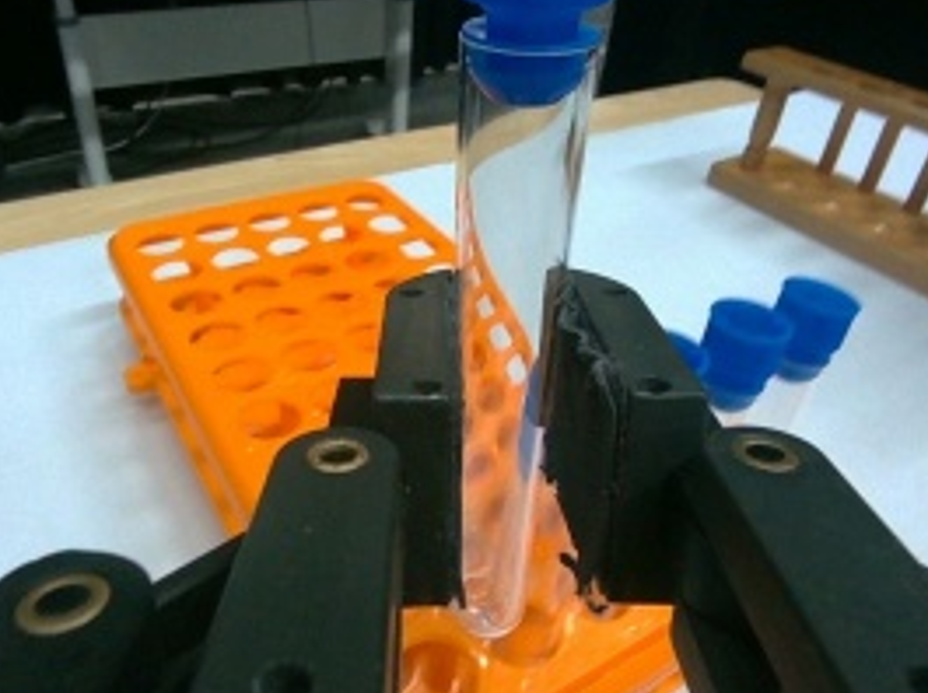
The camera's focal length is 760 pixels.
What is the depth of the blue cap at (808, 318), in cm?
16.2
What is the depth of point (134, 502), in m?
0.253
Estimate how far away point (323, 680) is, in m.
0.049
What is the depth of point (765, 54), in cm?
44.5
